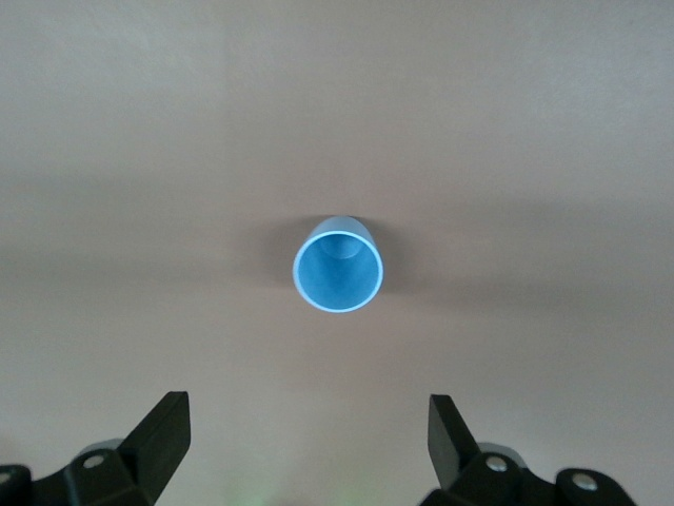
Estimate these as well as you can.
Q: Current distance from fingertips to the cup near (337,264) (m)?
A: approximately 0.295 metres
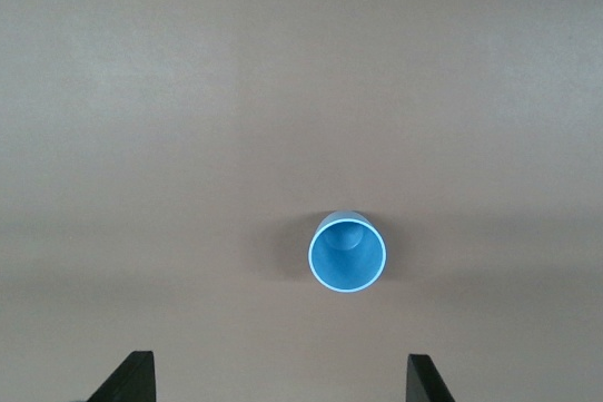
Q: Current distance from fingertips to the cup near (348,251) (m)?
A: approximately 0.374 metres
